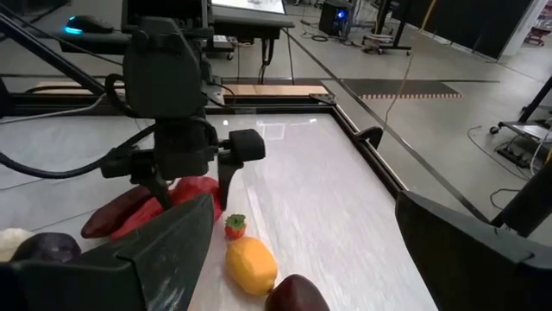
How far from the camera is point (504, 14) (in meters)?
4.591

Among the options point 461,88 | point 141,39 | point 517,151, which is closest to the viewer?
point 141,39

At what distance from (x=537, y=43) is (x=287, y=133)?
7.338m

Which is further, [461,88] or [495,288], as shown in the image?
[461,88]

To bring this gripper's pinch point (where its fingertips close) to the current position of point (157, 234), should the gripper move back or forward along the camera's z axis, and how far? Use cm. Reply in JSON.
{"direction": "back", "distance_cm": 3.9}

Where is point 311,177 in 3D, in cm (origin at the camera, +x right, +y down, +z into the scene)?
(6.1, 3.7, 53.0)

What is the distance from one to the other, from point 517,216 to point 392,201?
1281 millimetres

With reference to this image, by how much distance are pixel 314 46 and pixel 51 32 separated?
4.102 m

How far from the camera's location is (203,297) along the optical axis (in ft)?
1.075

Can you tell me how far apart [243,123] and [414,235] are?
585mm

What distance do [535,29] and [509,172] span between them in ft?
15.569

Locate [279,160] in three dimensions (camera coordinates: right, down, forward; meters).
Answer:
(0.001, 0.005, 0.561)

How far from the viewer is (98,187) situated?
0.445 m

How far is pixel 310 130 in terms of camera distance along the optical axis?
2.186 ft

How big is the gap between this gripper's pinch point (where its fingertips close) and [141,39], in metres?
0.185

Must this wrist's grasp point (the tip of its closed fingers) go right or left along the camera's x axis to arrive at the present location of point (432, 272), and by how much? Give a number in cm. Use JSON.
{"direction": "right", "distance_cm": 3.6}

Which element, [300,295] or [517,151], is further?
[517,151]

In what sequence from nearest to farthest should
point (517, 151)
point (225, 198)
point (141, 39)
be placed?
point (141, 39) → point (225, 198) → point (517, 151)

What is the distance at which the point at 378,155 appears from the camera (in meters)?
0.591

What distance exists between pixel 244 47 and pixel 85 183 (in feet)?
11.261

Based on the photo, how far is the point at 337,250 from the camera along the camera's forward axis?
0.404m

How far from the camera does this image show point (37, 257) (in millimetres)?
289

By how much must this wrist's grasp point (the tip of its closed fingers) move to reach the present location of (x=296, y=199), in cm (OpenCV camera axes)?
(1.8, 5.2, 37.0)

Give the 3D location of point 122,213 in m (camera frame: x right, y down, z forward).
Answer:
(-0.207, 0.074, 0.367)

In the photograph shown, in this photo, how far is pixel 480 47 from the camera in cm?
498.5

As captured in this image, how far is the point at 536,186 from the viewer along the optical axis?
4.057 ft

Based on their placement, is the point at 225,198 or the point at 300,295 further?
the point at 225,198
